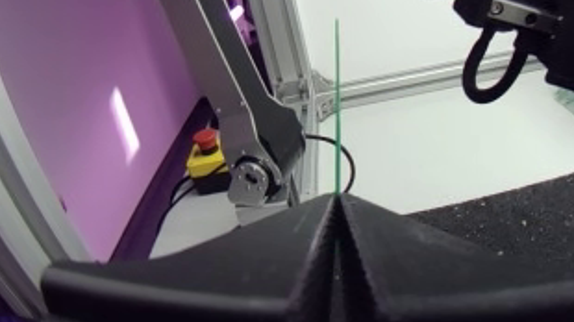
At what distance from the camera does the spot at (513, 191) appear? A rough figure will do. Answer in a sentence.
I'd estimate 0.45 metres.
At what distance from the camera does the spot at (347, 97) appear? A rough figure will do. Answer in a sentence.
I'd estimate 0.79 metres.
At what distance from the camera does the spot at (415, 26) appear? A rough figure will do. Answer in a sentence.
I'd estimate 0.74 metres.
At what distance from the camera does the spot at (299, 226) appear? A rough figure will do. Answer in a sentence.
I'd estimate 0.08 metres.
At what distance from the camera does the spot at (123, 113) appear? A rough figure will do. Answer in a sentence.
I'd estimate 2.05 metres.
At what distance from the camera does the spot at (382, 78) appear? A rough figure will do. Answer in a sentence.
I'd estimate 0.78 metres.
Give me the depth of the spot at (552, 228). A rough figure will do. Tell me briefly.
About 0.38 metres.
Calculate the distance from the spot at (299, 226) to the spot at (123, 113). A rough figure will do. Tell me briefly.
Around 2.16 metres, point to point.
